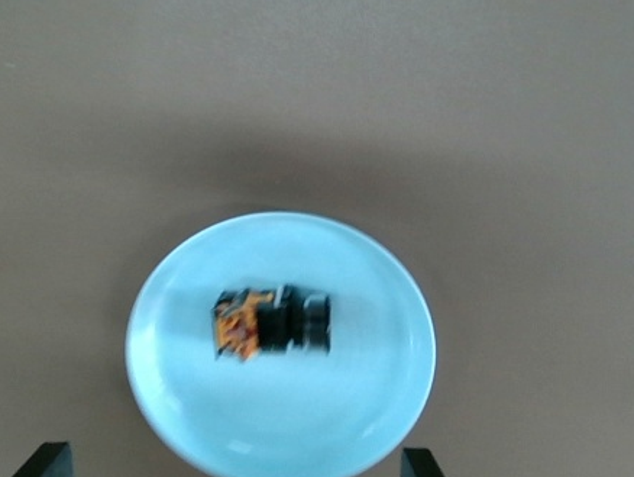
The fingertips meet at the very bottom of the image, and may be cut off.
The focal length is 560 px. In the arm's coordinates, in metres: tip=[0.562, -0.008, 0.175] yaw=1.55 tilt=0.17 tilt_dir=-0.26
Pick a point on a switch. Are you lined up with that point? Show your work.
Switch: pixel (271, 322)
Where the gripper would land: (269, 273)
Gap right in the image ≈ 0.001 m
Gap up in the image ≈ -0.021 m
Image right, in the arm's axes = (cos(yaw), sin(yaw)) = (cos(1.55), sin(1.55)) = (0.021, 1.000)
Image up, in the arm's axes = (-sin(yaw), cos(yaw)) = (-1.000, 0.021)
Move = gap right · image right + gap up · image up = 0.001 · (0.021, 1.000) + (-0.021) · (-1.000, 0.021) = (0.021, 0.001) m
New position = tip + move = (0.562, -0.008) + (0.021, 0.001) = (0.583, -0.007) m
Distance to move = √(0.021² + 0.001²) = 0.021 m
Lined up (within 0.02 m)? 0.021 ≥ 0.02, so no
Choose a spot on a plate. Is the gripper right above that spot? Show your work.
Plate: pixel (290, 437)
Where the gripper would land: (269, 273)
Gap right in the image ≈ 0.012 m
Gap up in the image ≈ -0.112 m
Image right, in the arm's axes = (cos(yaw), sin(yaw)) = (cos(1.55), sin(1.55)) = (0.021, 1.000)
Image up, in the arm's axes = (-sin(yaw), cos(yaw)) = (-1.000, 0.021)
Move = gap right · image right + gap up · image up = 0.012 · (0.021, 1.000) + (-0.112) · (-1.000, 0.021) = (0.112, 0.010) m
New position = tip + move = (0.562, -0.008) + (0.112, 0.010) = (0.674, 0.002) m
Distance to move = √(0.112² + 0.010²) = 0.112 m
Lined up (within 0.02 m)? 0.112 ≥ 0.02, so no
